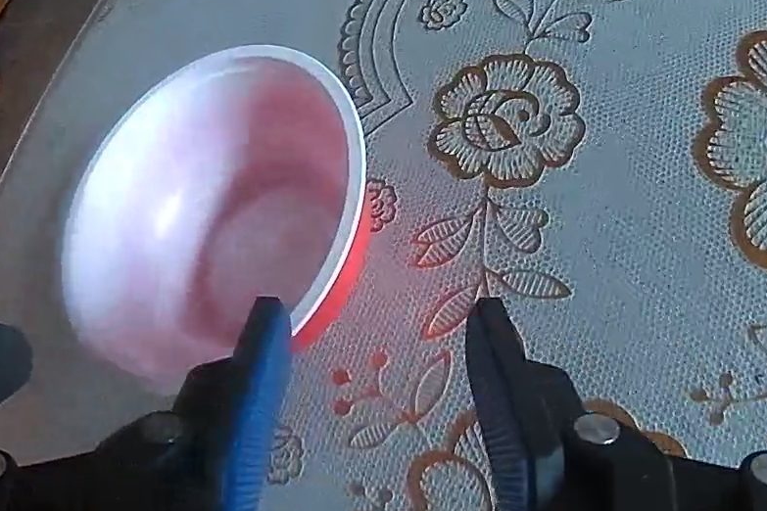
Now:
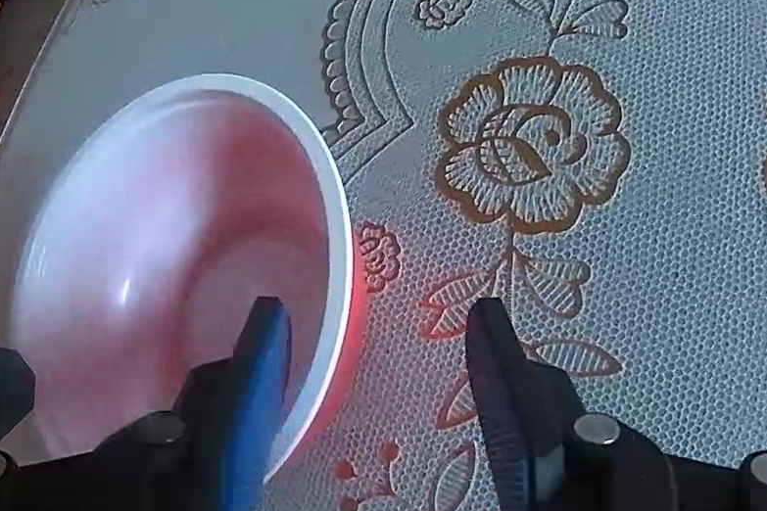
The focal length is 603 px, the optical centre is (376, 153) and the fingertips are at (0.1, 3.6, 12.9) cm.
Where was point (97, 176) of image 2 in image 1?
[146, 131]
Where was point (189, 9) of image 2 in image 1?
[224, 4]
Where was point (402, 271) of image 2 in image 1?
[397, 215]
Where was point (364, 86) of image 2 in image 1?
[374, 72]
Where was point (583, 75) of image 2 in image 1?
[551, 69]
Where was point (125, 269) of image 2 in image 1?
[163, 211]
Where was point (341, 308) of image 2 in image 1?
[346, 243]
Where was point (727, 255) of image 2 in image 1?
[659, 210]
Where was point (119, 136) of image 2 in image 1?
[170, 96]
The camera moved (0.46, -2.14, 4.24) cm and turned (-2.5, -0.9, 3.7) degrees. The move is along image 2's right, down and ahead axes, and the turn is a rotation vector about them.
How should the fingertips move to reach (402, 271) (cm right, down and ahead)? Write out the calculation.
Same point in image 1: (397, 215)
Lens distortion: small
Corrected for the turn = (397, 215) rotated by (2.5, 0.9, -3.7) degrees = (409, 187)
Disparity in y = 187 - 271 = -84 px
Pixels from centre = 187 - 153 = 34 px
Depth = (focal length × move down - pixels from centre × move ahead) / disparity = (603 × (-2.14) - 34 × 4.24) / (-84) = (-1290.42 - 144.16) / (-84) = -1434.58 / (-84) = 17.1 cm
Right of the camera = (x - centre x) × depth / focal length = (402 - 376) × 17.1 / 603 = 0.7 cm
Down from the camera = (y - centre y) × depth / focal length = (271 - 153) × 17.1 / 603 = 3.3 cm
Offset = (right, down, depth) - fingertips = (0.7, 3.3, 17.1) - (0.1, 3.6, 12.9) = (0.6, -0.3, 4.2) cm
Between the fingers? no
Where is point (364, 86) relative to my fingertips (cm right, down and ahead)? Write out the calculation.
Same point in image 1: (374, 72)
Lens distortion: small
Corrected for the turn = (374, 72) rotated by (2.5, 0.9, -3.7) degrees = (377, 45)
Disparity in y = 45 - 86 = -41 px
Pixels from centre = 45 - 153 = -108 px
Depth = (focal length × move down - pixels from centre × move ahead) / disparity = (603 × (-2.14) - (-108) × 4.24) / (-41) = (-1290.42 - (-457.92)) / (-41) = -832.5 / (-41) = 20.3 cm
Right of the camera = (x - centre x) × depth / focal length = (364 - 376) × 20.3 / 603 = -0.4 cm
Down from the camera = (y - centre y) × depth / focal length = (86 - 153) × 20.3 / 603 = -2.3 cm
Offset = (right, down, depth) - fingertips = (-0.4, -2.3, 20.3) - (0.1, 3.6, 12.9) = (-0.5, -5.9, 7.4) cm
Between the fingers? no
